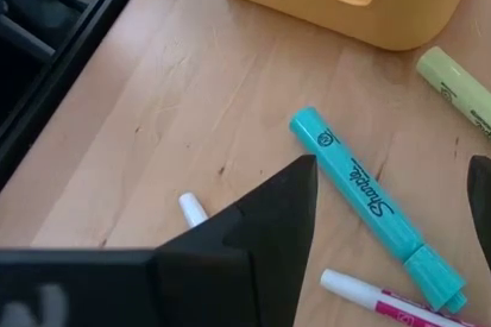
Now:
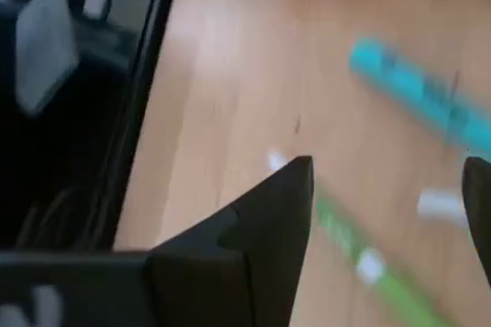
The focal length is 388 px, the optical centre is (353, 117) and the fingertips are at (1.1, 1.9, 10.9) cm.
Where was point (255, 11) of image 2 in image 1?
[211, 42]
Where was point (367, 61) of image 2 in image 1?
[308, 128]
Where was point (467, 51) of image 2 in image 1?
[396, 147]
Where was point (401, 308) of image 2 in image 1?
out of view
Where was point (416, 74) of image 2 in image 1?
[348, 154]
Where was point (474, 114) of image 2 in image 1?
[390, 209]
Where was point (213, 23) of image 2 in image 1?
[163, 40]
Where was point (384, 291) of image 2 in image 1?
out of view
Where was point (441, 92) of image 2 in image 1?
[366, 178]
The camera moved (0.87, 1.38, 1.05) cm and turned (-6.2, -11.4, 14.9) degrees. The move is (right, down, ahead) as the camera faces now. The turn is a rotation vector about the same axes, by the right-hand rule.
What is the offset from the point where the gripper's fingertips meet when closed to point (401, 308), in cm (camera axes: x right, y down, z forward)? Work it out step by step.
Match in image 1: out of view, so can't triangulate
Depth by eye ≈ 17.3 cm
Right of the camera = (x - centre x) × depth / focal length = (401 - 353) × 17.3 / 388 = 2.1 cm
Down from the camera = (y - centre y) × depth / focal length = (308 - 117) × 17.3 / 388 = 8.5 cm
From the fingertips = (right, down, depth) - fingertips = (2.1, 8.5, 17.3) - (1.1, 1.9, 10.9) = (1.0, 6.6, 6.4) cm
Is that point where the fingertips would close? no
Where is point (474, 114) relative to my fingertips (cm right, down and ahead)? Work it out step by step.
Match in image 1: (390, 209)
Lens distortion: small
Without the rotation = (390, 209) rotated by (6.2, 11.4, -14.9) degrees = (486, 146)
Disparity in y = 146 - 114 = 32 px
Pixels from centre = 146 - 117 = 29 px
Depth = (focal length × move down - pixels from centre × move ahead) / disparity = (388 × 1.38 - 29 × 1.05) / 32 = (535.44 - 30.45) / 32 = 504.99 / 32 = 15.8 cm
Right of the camera = (x - centre x) × depth / focal length = (474 - 353) × 15.8 / 388 = 4.9 cm
Down from the camera = (y - centre y) × depth / focal length = (114 - 117) × 15.8 / 388 = -0.1 cm
From the fingertips = (right, down, depth) - fingertips = (4.9, -0.1, 15.8) - (1.1, 1.9, 10.9) = (3.8, -2.0, 4.9) cm
Is that point where the fingertips would close? no
